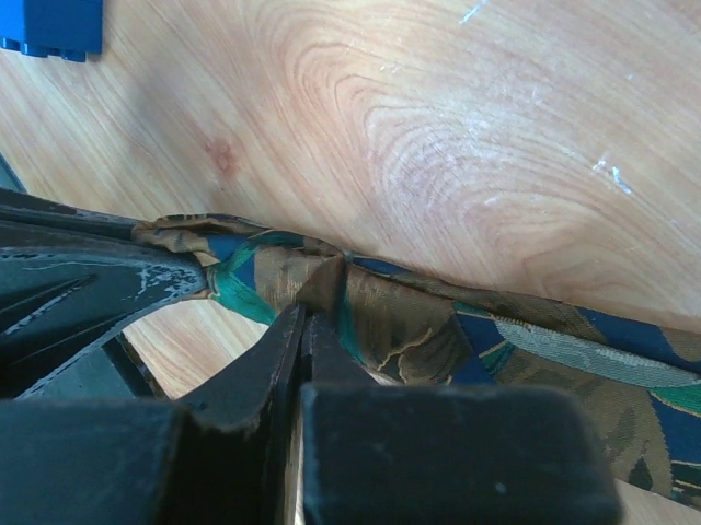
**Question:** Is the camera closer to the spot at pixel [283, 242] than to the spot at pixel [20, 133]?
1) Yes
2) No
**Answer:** 1)

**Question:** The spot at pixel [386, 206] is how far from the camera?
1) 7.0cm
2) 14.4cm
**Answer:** 2)

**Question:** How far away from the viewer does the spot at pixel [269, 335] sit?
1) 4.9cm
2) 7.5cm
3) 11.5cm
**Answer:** 3)

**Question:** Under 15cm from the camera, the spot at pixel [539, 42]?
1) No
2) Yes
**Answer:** 2)

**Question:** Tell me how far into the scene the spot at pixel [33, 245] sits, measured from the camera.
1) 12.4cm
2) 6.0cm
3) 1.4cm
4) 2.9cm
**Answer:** 1)

